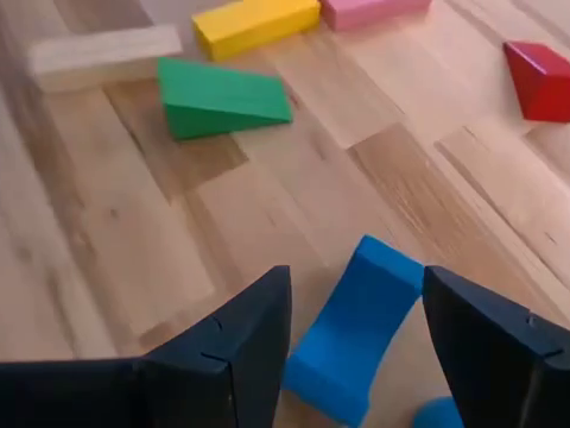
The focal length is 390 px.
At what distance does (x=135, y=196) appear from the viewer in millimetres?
187

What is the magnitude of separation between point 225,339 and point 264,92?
0.530 feet

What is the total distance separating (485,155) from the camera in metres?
0.198

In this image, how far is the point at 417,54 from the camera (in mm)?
232

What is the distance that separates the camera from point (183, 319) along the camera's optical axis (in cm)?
16.1

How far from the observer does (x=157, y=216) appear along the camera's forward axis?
182 mm

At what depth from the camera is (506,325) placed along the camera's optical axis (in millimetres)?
66

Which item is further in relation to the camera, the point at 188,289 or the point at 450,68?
the point at 450,68

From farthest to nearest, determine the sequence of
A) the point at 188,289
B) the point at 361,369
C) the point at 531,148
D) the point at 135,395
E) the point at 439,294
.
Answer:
the point at 531,148, the point at 188,289, the point at 361,369, the point at 439,294, the point at 135,395

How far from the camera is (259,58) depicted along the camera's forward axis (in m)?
0.228

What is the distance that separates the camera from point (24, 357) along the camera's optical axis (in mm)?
155

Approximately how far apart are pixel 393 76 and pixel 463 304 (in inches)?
7.03

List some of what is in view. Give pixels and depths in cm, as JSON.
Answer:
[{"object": "blue arch block", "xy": [353, 323], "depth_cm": 14.7}]

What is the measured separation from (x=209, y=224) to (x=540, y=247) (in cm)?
15.7

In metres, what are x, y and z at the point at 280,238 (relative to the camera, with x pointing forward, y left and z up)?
(0.177, 0.001, -0.011)

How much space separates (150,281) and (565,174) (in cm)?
21.4

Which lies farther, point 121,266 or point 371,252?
point 121,266

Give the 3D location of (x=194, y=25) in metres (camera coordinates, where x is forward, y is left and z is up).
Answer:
(0.222, 0.050, 0.105)
